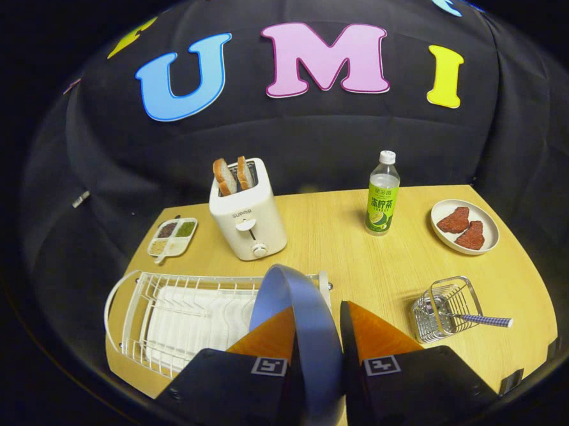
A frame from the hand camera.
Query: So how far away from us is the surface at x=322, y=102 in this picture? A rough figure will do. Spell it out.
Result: Forty-eight centimetres.
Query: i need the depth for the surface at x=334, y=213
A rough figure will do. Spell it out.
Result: Fifty-three centimetres.
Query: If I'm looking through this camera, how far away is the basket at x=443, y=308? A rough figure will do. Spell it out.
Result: Twenty-four centimetres.
